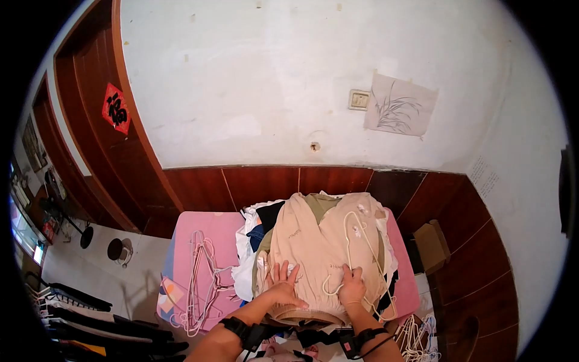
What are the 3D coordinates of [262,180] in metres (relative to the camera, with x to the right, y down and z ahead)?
(-0.147, -0.060, 0.933)

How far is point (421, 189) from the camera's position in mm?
1023

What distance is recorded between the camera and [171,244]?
76.7cm

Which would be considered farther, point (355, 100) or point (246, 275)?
point (355, 100)

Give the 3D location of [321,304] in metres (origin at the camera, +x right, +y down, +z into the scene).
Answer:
(0.089, 0.332, 0.472)

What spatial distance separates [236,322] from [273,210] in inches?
19.02

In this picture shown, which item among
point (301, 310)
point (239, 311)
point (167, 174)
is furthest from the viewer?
point (167, 174)

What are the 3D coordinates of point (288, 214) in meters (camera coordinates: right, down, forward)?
(-0.010, 0.088, 0.722)

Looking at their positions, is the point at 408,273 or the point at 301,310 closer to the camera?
the point at 301,310

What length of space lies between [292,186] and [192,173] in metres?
0.557

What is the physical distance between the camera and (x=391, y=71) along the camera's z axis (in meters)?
0.548

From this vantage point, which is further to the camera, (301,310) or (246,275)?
(246,275)

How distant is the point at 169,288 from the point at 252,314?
539mm

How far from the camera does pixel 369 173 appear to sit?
950 mm

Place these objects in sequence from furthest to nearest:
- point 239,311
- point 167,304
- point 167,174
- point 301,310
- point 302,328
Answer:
point 167,174, point 167,304, point 302,328, point 301,310, point 239,311

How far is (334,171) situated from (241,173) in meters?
0.477

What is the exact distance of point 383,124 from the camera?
0.717 m

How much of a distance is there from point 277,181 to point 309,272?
519mm

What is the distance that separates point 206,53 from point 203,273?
2.953 ft

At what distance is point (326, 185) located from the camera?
38.61 inches

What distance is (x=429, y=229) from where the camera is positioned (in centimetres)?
125.1

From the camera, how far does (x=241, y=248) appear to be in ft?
2.437

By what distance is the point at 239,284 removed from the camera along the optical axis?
590mm
